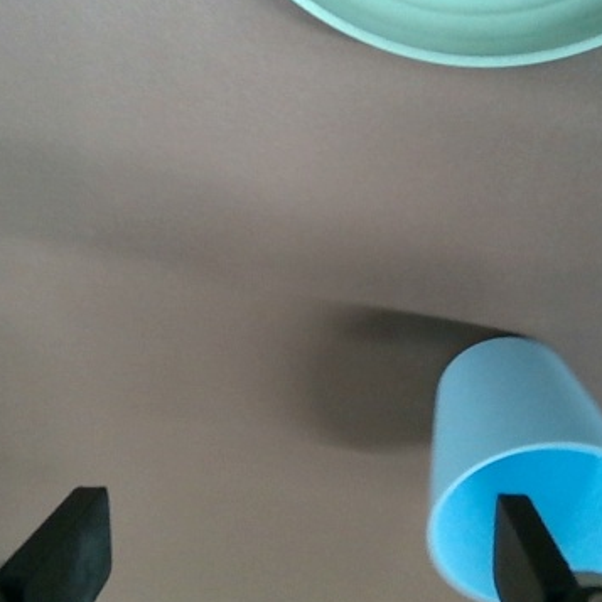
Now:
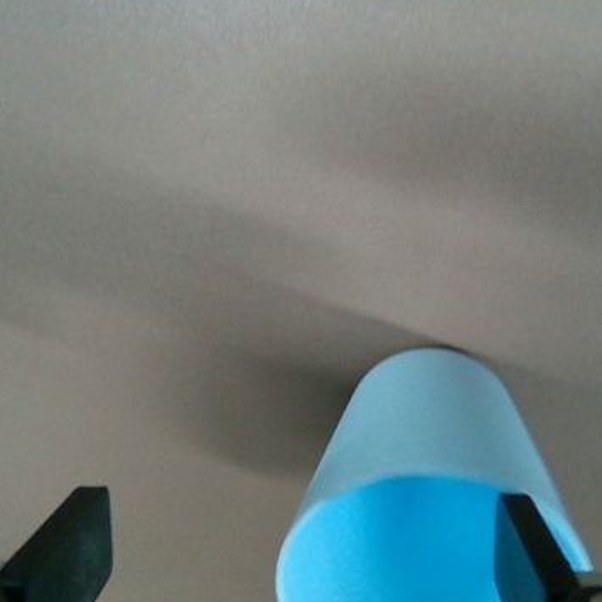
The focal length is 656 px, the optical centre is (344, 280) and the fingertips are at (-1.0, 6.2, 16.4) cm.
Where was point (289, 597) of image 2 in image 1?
[451, 563]
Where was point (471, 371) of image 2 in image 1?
[531, 353]
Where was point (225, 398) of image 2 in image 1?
[331, 393]
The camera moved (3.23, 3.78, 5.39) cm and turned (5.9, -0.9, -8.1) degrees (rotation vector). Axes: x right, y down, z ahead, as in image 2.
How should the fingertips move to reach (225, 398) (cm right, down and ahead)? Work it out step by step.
In image 1: (331, 393)
Lens distortion: small
Corrected for the turn = (331, 393) rotated by (-5.9, 0.9, 8.1) degrees = (320, 461)
Parallax in x = 320 - 225 = 95 px
Pixels from centre = 320 - 344 = -24 px
Depth = (focal length · move right - pixels from centre · move ahead) / parallax = (656 · 3.23 - (-24) · 5.39) / 95 = (2118.88 - (-129.36)) / 95 = 2248.24 / 95 = 23.7 cm
Right of the camera = (x - centre x) · depth / focal length = (225 - 344) · 23.7 / 656 = -4.3 cm
Down from the camera = (y - centre y) · depth / focal length = (398 - 280) · 23.7 / 656 = 4.3 cm
Offset = (right, down, depth) - fingertips = (-4.3, 4.3, 23.7) - (-1.0, 6.2, 16.4) = (-3.3, -1.9, 7.3) cm
Would closing now pinch that exact spot? no
